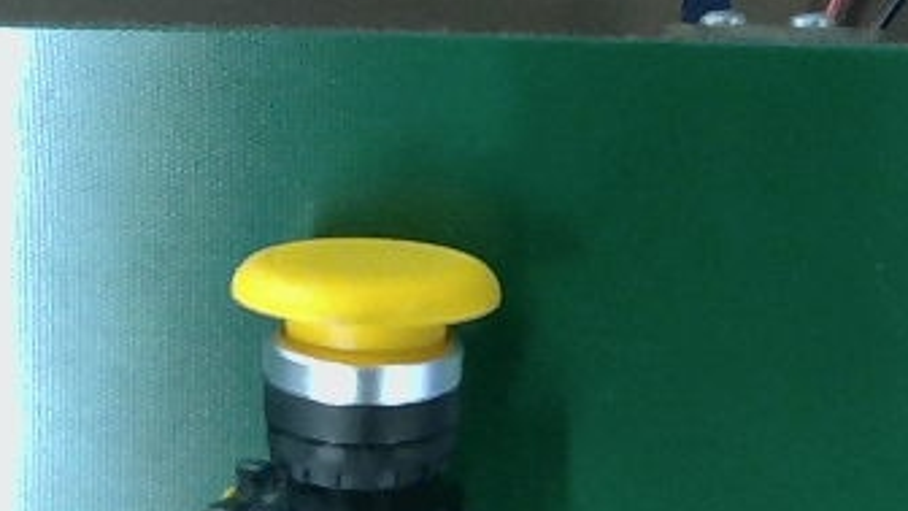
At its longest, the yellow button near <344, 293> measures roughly 4.0 cm.
